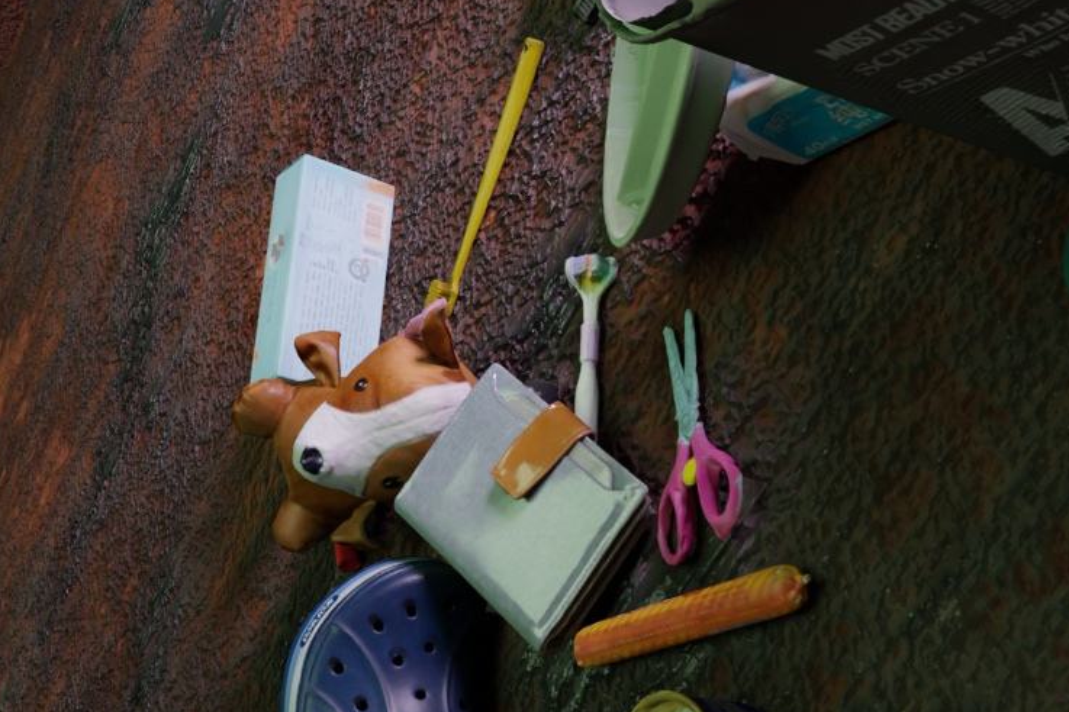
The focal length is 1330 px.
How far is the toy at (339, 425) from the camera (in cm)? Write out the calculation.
Edges: (236, 428), (456, 353)
Actual size ≈ 14.2 cm
Size in pixels = √((456 − 236)² + (428 − 353)²) = 232 px
Depth = focal length × actual size / size in pixels = 1330 × 14.2 / 232 = 81.4 cm
